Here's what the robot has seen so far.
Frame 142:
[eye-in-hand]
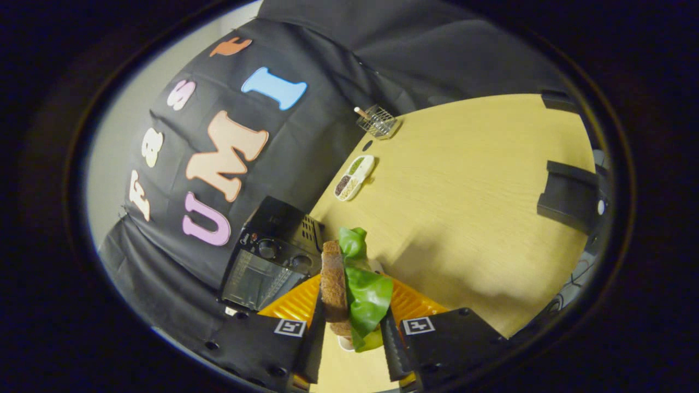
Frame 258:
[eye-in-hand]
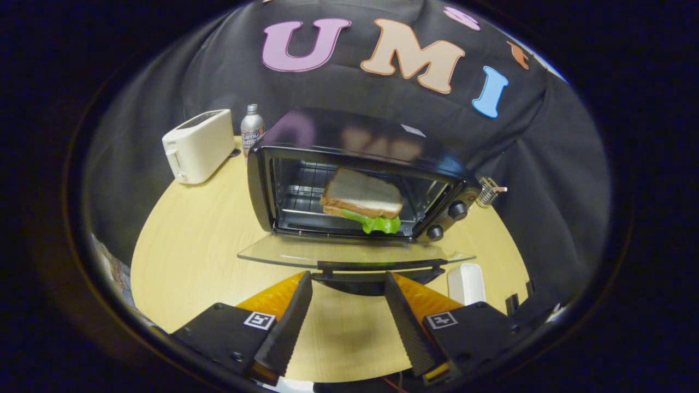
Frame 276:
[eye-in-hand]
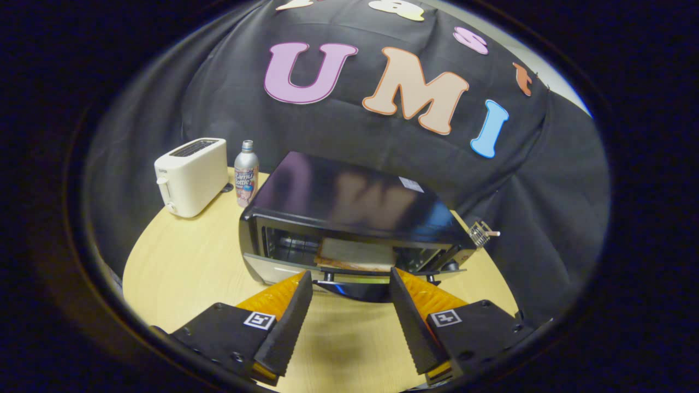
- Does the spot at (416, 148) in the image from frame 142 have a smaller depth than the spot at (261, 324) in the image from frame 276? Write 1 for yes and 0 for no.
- 0
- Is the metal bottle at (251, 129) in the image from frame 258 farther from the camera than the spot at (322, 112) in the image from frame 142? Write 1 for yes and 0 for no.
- 0
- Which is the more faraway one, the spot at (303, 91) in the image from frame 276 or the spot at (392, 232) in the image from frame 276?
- the spot at (303, 91) in the image from frame 276
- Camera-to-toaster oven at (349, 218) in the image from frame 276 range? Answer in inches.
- approx. 7.7 in
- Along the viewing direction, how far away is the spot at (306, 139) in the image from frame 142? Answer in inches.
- approx. 25.6 in
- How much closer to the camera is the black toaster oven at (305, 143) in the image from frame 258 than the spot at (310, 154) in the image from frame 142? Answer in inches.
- 19.5 in
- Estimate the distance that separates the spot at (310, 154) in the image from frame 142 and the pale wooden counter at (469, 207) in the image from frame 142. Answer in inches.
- approx. 25.1 in
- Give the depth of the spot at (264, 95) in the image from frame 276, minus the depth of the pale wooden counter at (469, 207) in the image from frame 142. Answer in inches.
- 10.8 in
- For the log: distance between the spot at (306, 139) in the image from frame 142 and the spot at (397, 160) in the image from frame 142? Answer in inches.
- approx. 17.3 in
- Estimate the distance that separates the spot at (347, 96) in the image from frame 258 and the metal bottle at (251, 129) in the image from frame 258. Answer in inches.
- approx. 13.9 in
